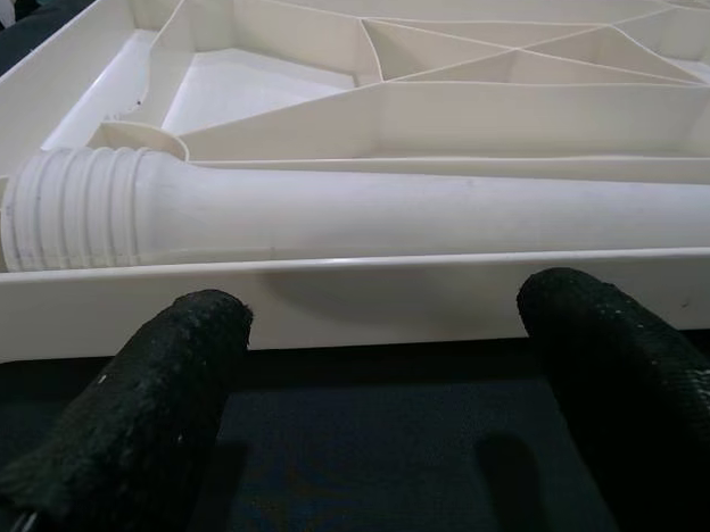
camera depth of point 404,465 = 12.0cm
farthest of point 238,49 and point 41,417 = Point 238,49
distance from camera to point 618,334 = 7.2cm
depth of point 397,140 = 20.1cm
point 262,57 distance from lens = 30.3cm
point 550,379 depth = 9.1cm
